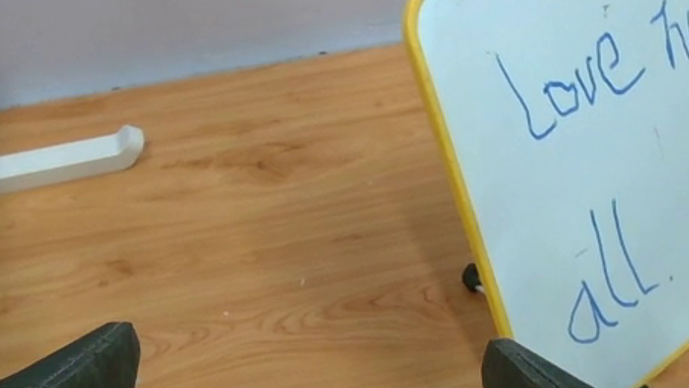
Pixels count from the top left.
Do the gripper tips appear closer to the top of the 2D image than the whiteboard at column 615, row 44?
no

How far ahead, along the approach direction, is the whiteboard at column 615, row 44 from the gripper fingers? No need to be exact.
0.26 m

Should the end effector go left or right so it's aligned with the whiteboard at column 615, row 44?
right

